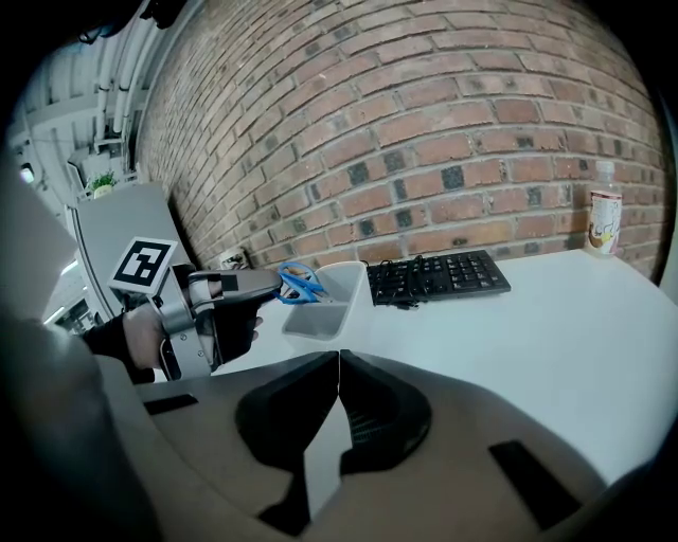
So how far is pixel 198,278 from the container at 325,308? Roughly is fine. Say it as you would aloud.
Fifteen centimetres
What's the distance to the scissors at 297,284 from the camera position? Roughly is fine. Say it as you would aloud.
Twenty-three centimetres
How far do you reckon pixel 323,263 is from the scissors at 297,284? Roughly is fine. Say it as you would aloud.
Twenty-two centimetres
